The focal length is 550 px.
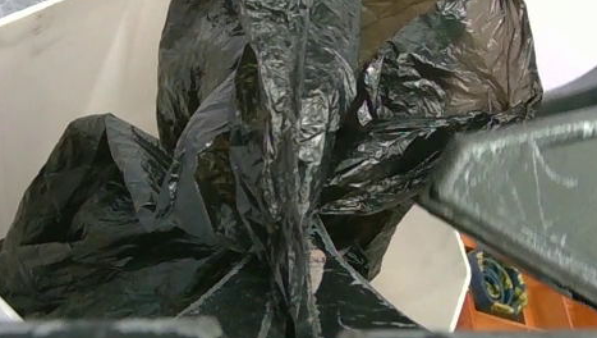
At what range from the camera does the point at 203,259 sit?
134 mm

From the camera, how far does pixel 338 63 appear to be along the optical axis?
0.372 ft

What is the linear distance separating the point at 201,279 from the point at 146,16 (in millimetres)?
181

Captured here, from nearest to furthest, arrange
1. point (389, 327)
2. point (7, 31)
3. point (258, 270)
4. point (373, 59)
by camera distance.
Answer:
1. point (389, 327)
2. point (258, 270)
3. point (373, 59)
4. point (7, 31)

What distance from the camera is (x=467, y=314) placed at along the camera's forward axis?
1.980 feet

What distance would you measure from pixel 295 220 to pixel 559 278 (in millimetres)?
52

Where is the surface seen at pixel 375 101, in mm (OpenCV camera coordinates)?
(18, -16, 133)

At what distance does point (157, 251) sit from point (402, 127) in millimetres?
70

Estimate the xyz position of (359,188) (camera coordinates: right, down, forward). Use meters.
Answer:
(0.015, 0.005, 0.133)

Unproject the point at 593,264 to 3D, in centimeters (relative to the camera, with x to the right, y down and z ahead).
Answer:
(5.7, 1.8, 10.7)

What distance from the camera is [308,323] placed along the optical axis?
0.078 meters

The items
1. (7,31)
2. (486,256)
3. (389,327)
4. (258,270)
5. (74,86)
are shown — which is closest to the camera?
(389,327)

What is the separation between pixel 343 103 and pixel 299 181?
2.0cm

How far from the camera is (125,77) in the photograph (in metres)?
0.285

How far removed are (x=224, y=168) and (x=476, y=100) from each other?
2.70 inches

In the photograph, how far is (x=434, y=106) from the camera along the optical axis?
13.7cm

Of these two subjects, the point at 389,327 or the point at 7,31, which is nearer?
the point at 389,327

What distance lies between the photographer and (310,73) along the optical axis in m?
0.109

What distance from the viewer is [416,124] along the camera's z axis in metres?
0.135

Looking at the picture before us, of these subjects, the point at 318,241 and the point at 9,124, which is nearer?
the point at 318,241

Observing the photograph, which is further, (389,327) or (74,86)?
(74,86)

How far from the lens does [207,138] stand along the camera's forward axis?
4.67 inches

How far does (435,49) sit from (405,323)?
8.5cm
